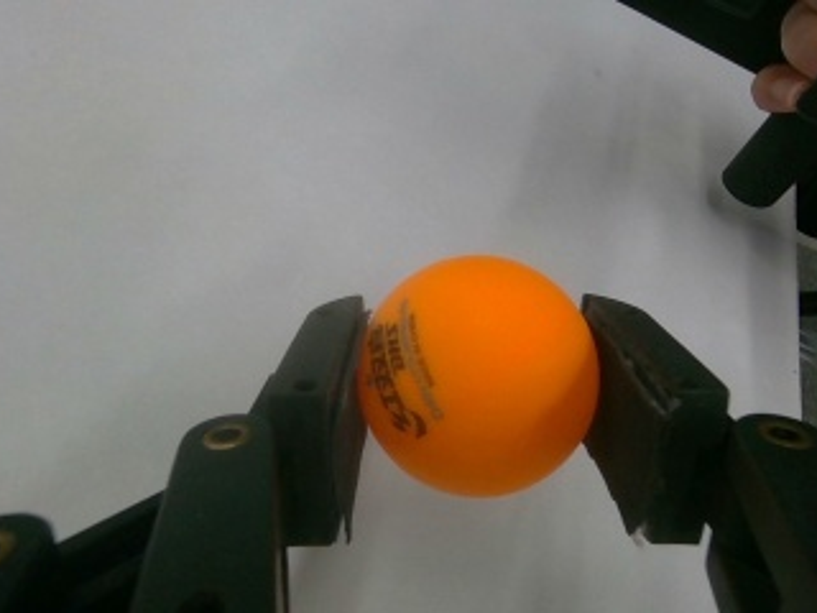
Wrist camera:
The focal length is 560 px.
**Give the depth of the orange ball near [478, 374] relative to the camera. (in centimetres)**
~6.9 cm

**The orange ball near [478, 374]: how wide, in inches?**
~1.3 in

